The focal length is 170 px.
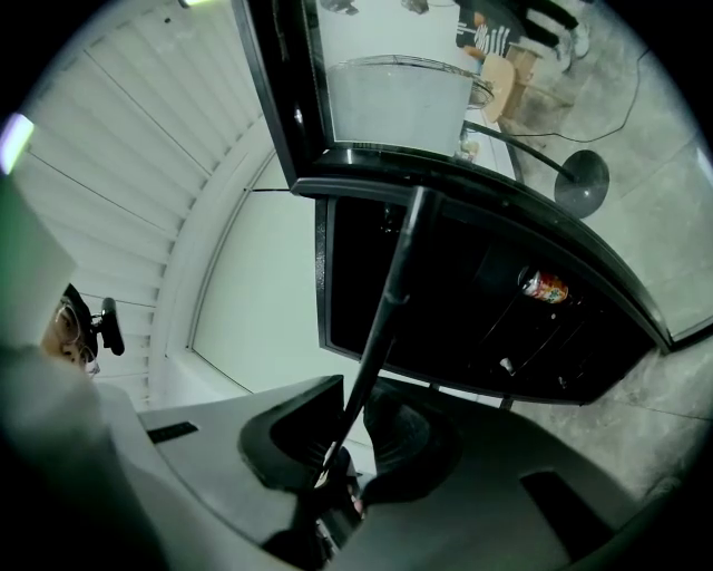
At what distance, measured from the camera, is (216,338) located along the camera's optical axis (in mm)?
1150

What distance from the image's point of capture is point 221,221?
1299mm

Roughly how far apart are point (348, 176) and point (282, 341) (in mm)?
1173

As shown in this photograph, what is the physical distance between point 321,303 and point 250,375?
1.23 m

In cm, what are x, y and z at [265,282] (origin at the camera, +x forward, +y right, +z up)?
(117.8, -68.9, 3.2)

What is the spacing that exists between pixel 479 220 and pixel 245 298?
57.14 inches

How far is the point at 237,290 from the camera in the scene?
1.20 m

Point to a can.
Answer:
(546, 288)

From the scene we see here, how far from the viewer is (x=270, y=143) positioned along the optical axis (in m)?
1.47

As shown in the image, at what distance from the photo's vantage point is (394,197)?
11.5 centimetres

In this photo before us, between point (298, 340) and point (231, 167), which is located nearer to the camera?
point (298, 340)

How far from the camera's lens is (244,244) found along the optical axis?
1288 mm

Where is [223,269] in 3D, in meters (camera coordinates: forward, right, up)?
(1.275, -1.200, 0.158)

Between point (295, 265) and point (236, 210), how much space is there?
99.5 cm

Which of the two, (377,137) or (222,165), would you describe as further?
(222,165)

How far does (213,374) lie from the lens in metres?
1.02

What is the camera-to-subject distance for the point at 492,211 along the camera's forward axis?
9.5 cm

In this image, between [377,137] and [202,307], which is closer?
[377,137]
